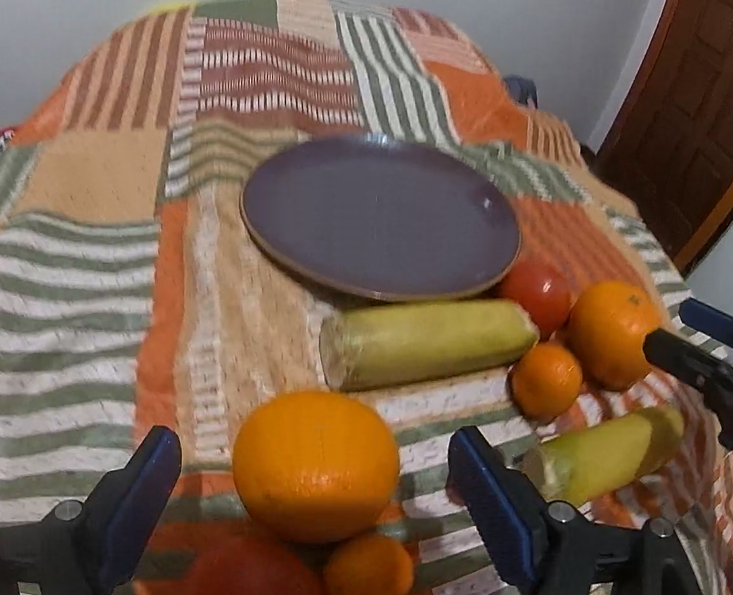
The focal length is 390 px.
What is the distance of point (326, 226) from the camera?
247 mm

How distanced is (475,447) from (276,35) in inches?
18.65

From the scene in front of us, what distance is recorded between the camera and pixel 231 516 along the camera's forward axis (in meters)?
0.131

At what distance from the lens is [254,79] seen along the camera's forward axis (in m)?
0.339

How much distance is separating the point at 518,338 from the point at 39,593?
0.263m

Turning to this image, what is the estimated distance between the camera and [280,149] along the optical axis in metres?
0.316

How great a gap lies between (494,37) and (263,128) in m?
1.440

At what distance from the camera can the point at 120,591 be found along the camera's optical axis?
0.311 ft

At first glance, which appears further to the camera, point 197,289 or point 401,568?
point 197,289

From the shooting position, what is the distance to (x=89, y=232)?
213mm

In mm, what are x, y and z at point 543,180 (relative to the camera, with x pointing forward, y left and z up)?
(353, -181, 119)

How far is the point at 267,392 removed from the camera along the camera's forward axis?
0.566 ft

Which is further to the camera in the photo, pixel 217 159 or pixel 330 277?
pixel 217 159

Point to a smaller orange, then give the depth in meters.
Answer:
[547,379], 0.172 meters

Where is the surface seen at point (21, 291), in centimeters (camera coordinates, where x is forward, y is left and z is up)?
(16.1, 19.9, 0.8)

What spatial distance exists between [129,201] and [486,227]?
0.856 feet

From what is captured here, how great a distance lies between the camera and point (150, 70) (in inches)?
12.40

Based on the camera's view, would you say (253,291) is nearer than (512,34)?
Yes
